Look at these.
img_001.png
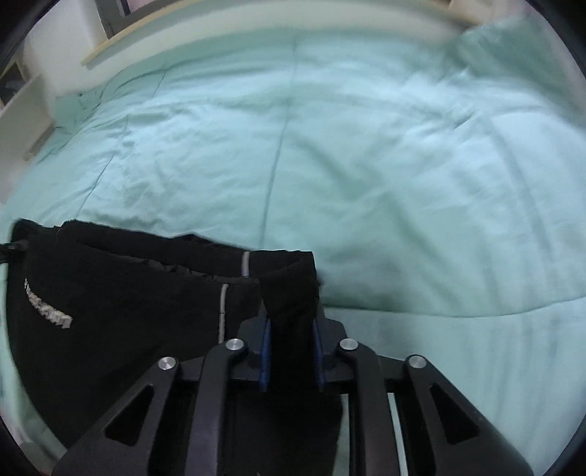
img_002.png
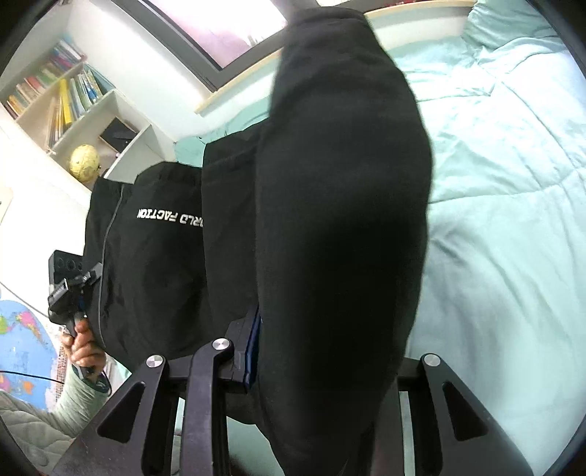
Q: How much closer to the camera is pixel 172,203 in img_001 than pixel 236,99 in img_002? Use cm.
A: 59.0
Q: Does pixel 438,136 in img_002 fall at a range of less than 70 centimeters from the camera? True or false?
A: True
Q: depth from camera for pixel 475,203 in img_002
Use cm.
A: 26.3
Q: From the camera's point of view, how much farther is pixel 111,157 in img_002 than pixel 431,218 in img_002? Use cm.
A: 58.9
